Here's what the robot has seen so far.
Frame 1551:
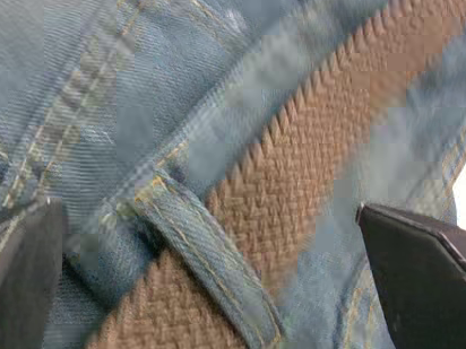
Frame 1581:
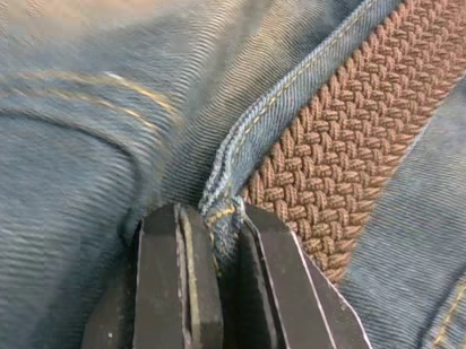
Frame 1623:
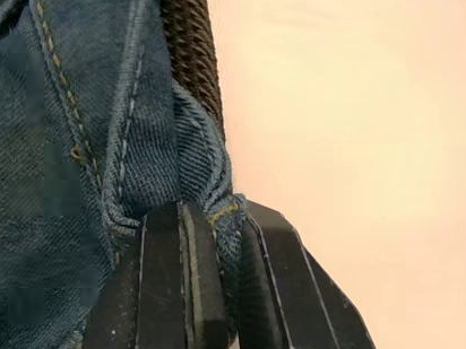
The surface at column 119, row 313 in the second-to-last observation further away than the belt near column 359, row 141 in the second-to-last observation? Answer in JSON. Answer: {"result": false}
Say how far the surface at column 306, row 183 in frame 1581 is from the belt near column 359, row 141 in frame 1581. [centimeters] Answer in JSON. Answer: {"result_cm": 1.9}
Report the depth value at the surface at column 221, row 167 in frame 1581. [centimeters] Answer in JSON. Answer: {"result_cm": 9.1}
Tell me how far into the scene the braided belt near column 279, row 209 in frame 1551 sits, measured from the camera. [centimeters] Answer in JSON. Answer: {"result_cm": 11.4}
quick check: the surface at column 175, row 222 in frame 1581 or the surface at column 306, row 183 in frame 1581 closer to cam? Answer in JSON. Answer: {"result": "surface at column 175, row 222 in frame 1581"}
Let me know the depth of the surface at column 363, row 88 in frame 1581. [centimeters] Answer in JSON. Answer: {"result_cm": 11.8}
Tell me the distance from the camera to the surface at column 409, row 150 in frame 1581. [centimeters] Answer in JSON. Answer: {"result_cm": 12.6}
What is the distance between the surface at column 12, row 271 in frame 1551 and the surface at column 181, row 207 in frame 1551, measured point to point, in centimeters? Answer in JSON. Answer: {"result_cm": 4.2}
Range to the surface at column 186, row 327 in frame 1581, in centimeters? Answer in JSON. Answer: {"result_cm": 5.9}
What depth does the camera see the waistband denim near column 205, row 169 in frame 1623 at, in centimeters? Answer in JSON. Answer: {"result_cm": 10.1}
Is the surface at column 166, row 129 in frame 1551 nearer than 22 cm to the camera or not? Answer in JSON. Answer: {"result": true}
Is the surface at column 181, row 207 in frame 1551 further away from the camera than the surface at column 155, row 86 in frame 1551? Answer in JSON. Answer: {"result": false}
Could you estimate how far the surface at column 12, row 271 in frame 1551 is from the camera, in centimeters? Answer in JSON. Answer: {"result_cm": 6.6}
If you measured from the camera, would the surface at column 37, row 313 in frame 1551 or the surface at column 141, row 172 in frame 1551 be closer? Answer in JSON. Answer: {"result": "surface at column 37, row 313 in frame 1551"}
